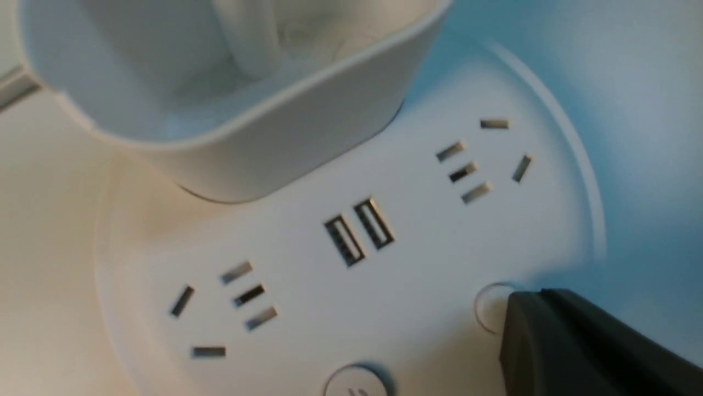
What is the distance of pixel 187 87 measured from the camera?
117mm

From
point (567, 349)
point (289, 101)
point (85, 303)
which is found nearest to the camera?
point (289, 101)

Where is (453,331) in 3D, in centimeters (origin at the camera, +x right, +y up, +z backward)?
(2.2, -2.9, -11.2)

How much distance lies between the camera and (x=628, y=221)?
148 mm

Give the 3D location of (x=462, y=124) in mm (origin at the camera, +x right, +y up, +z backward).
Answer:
(26, 19, -118)

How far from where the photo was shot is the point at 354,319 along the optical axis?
0.11 metres

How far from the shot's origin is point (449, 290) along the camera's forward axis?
11.3 centimetres

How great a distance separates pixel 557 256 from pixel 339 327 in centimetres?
5.3

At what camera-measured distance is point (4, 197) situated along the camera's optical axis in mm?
138

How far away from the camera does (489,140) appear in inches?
4.63

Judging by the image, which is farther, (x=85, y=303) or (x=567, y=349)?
(x=85, y=303)

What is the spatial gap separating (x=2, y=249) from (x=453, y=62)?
0.427 feet

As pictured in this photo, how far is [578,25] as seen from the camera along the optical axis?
0.503ft

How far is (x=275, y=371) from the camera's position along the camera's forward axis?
0.357 ft

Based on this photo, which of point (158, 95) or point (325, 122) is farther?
point (158, 95)

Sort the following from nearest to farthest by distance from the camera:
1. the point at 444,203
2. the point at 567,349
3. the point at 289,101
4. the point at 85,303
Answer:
the point at 289,101 → the point at 567,349 → the point at 444,203 → the point at 85,303

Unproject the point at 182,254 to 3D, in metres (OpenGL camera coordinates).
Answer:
(-0.039, -0.011, -0.112)

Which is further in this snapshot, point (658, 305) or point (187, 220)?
point (658, 305)

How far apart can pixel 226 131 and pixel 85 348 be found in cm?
10.2

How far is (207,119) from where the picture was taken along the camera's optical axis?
0.387ft

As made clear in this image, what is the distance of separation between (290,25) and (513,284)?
0.08 meters

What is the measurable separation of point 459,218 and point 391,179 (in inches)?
0.71
